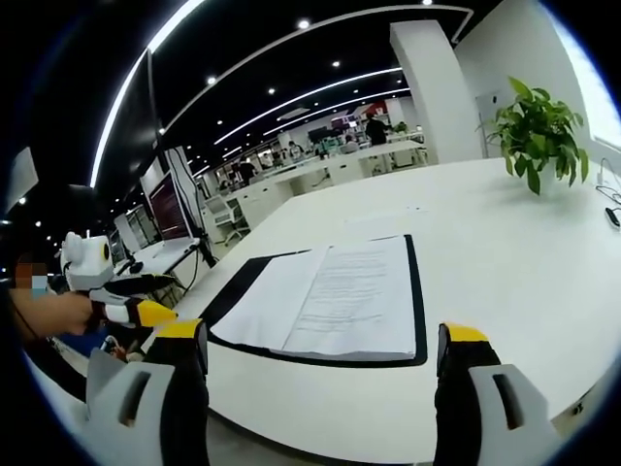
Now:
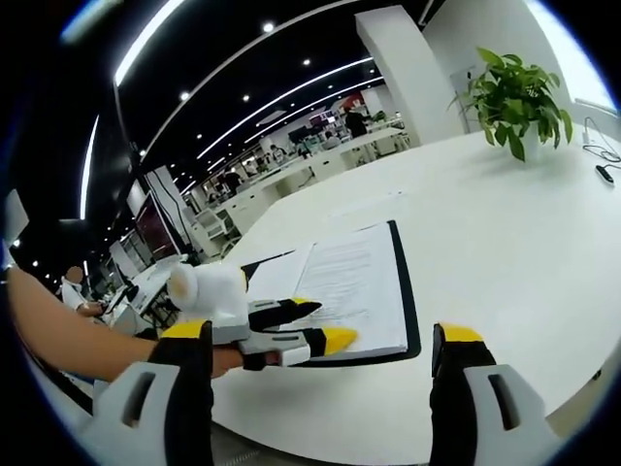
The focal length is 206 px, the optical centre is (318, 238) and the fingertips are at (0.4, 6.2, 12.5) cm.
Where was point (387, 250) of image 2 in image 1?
[402, 263]
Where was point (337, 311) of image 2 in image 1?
[350, 314]
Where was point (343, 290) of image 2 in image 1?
[357, 295]
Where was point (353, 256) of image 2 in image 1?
[369, 264]
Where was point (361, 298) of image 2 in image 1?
[374, 305]
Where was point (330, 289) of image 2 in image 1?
[344, 293]
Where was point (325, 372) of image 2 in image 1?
[334, 371]
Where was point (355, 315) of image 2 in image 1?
[368, 319]
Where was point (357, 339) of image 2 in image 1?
[368, 343]
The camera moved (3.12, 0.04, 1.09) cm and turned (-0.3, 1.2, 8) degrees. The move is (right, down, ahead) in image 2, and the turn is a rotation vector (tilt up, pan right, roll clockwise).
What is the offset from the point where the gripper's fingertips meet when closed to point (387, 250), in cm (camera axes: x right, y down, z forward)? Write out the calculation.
In image 1: (402, 263)
Lens distortion: too large to triangulate
Depth by eye ≈ 35.3 cm
Right of the camera ≈ 12.4 cm
Down from the camera ≈ 2.2 cm
Offset = (right, down, depth) − fingertips = (12.4, 2.2, 35.3) − (0.4, 6.2, 12.5) = (12.0, -4.0, 22.8) cm
Between the fingers? no
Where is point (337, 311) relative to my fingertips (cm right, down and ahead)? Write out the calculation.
In image 1: (350, 314)
Lens distortion: too large to triangulate
Depth by eye ≈ 28.3 cm
Right of the camera ≈ 2.7 cm
Down from the camera ≈ 10.5 cm
Offset = (right, down, depth) − fingertips = (2.7, 10.5, 28.3) − (0.4, 6.2, 12.5) = (2.3, 4.3, 15.8) cm
Between the fingers? no
